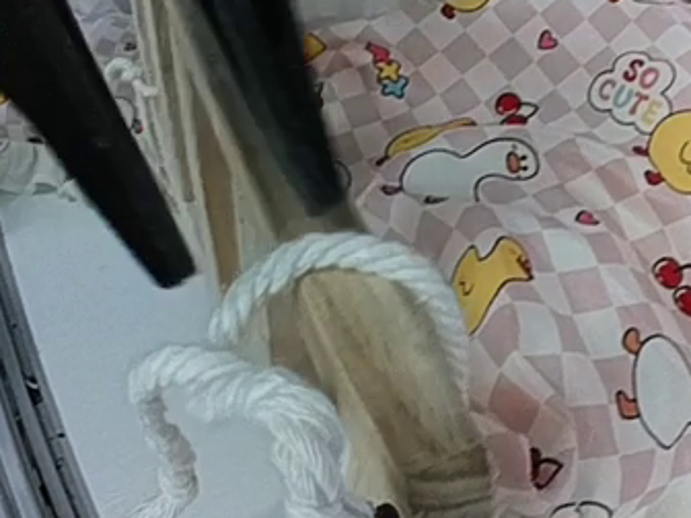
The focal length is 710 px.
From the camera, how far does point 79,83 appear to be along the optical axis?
0.095 metres

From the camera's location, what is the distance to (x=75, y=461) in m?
0.396

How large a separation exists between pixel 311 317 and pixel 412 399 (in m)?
0.022

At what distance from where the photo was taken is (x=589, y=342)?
0.702ft

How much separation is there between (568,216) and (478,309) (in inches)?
2.80

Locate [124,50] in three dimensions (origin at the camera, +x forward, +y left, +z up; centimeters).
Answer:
(50.0, 16.8, 15.5)

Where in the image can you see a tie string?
(270,401)

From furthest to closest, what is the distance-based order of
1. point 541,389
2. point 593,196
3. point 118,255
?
point 118,255, point 593,196, point 541,389

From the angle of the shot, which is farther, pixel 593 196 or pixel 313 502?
pixel 593 196

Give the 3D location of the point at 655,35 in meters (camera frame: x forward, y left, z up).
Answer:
(0.281, -0.137, 0.096)

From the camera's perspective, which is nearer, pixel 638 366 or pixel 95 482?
pixel 638 366

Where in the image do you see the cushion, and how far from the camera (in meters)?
[638, 216], 0.259 meters

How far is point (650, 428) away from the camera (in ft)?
0.683

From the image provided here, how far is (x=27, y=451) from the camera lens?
39.2cm

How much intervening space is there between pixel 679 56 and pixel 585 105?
49 mm

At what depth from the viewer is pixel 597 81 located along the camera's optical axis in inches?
11.62

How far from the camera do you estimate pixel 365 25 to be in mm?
330

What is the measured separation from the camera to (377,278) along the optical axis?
0.407ft

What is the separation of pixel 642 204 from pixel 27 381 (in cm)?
37.3
